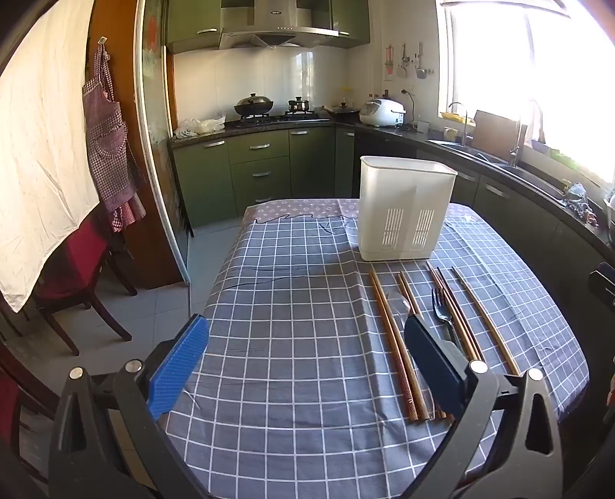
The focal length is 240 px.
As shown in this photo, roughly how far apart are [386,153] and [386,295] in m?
1.25

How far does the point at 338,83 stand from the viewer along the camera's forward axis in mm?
1996

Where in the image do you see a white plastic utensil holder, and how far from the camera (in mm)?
(405, 209), 318 mm

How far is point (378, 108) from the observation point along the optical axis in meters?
1.36

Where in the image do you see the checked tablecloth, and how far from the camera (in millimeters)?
[292,329], 275 millimeters

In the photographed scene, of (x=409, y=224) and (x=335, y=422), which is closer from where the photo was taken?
(x=335, y=422)

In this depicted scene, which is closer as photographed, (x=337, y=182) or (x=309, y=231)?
(x=309, y=231)

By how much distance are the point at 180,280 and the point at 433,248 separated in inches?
56.24

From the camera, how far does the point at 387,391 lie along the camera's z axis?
0.659 feet

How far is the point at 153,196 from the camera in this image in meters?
1.01

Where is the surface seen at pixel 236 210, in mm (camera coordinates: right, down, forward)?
(-563, -331, 1860)

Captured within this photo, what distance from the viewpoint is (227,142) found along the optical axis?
4.947ft

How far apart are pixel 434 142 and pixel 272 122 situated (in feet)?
3.94

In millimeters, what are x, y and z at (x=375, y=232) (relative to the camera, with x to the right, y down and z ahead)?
(105, -29, 343)

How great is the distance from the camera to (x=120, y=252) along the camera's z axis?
5.096ft

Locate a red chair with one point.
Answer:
(76, 276)

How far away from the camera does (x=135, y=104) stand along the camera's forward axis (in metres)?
0.71

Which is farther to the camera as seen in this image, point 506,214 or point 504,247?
point 506,214

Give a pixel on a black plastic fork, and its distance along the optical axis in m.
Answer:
(442, 312), 0.275 m

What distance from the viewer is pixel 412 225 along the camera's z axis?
1.099 feet

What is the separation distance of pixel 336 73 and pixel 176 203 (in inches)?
79.06
